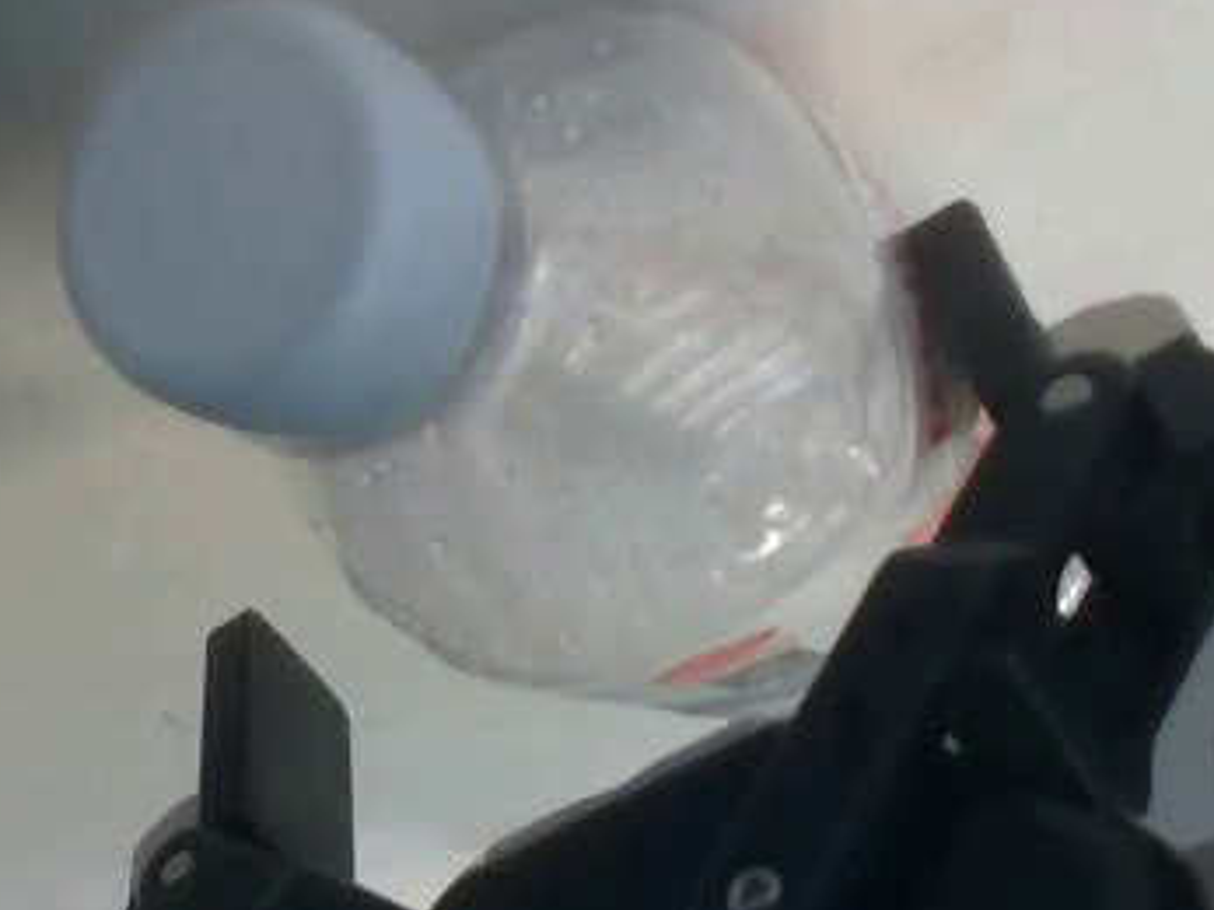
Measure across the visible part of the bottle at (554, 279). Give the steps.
True size ≈ 5.9 cm
Opposite edges: (320, 531), (754, 65)
Size in pixels = √((754 - 320)² + (531 - 65)²) = 637 px
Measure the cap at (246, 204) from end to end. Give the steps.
True size ≈ 3.4 cm
Opposite edges: (89, 126), (481, 322)
Size in pixels = √((481 - 89)² + (322 - 126)²) = 438 px
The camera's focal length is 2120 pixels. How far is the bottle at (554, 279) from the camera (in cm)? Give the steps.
Distance = focal length × true size / size in pixels = 2120 × 5.9 / 637 = 19.6 cm
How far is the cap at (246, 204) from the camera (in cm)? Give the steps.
Distance = focal length × true size / size in pixels = 2120 × 3.4 / 438 = 16.5 cm
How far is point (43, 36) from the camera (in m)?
0.186
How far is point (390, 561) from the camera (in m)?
0.199
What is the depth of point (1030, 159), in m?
0.291
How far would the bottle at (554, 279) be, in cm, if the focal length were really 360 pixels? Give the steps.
Distance = focal length × true size / size in pixels = 360 × 5.9 / 637 = 3.3 cm
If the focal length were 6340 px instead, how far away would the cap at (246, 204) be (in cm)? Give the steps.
Distance = focal length × true size / size in pixels = 6340 × 3.4 / 438 = 49.2 cm
